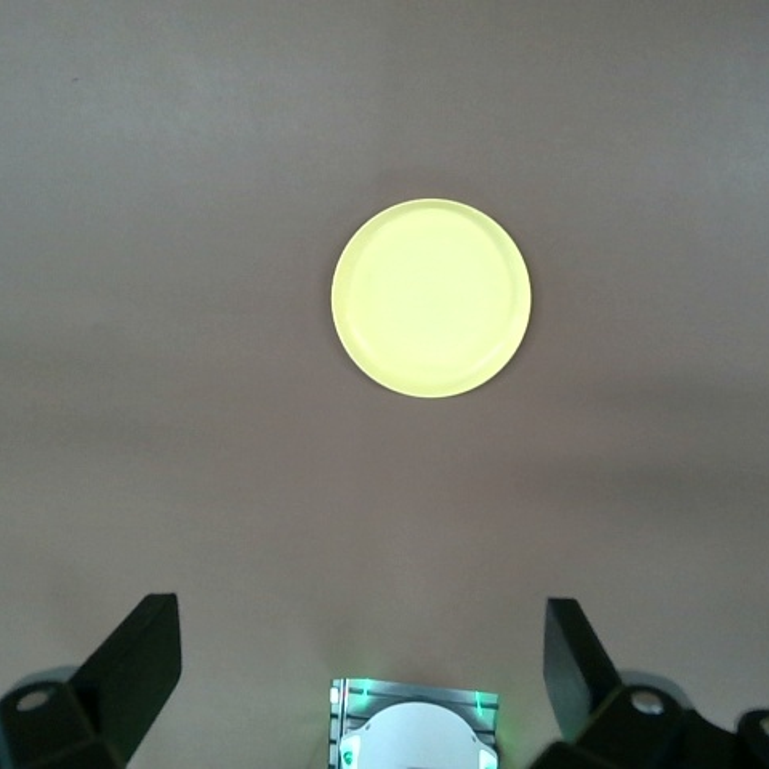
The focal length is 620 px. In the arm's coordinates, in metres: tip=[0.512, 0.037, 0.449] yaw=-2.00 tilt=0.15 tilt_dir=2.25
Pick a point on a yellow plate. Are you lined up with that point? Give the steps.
Yellow plate: at (430, 284)
Spot straight below the gripper: (427, 332)
Error right in the image: about 0.002 m
Error up in the image: about 0.045 m
Image right, in the arm's axes = (cos(yaw), sin(yaw)) = (cos(-2.00), sin(-2.00)) = (-0.416, -0.909)
Image up, in the arm's axes = (-sin(yaw), cos(yaw)) = (0.909, -0.416)
Move = error right * image right + error up * image up = 0.002 * (-0.416, -0.909) + 0.045 * (0.909, -0.416) = (0.040, -0.021) m
Target = tip + move = (0.512, 0.037) + (0.040, -0.021) = (0.552, 0.016) m
Length of the move = sqrt(0.040^2 + (-0.021)^2) = 0.045 m
Lined up (within 0.02 m)? 0.045 >= 0.02, so no
